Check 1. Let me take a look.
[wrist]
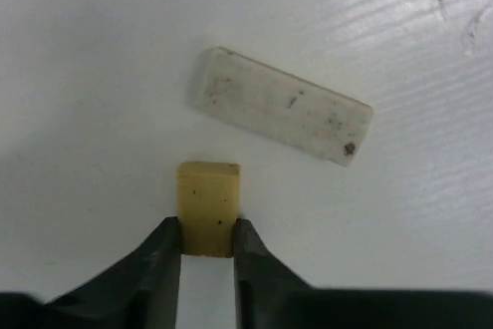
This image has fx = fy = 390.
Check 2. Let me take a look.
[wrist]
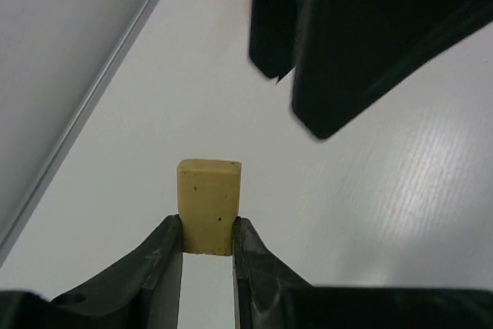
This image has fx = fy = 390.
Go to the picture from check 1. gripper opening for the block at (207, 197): 2cm.
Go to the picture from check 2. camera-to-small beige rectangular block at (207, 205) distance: 13cm.
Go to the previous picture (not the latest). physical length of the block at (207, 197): 3cm.
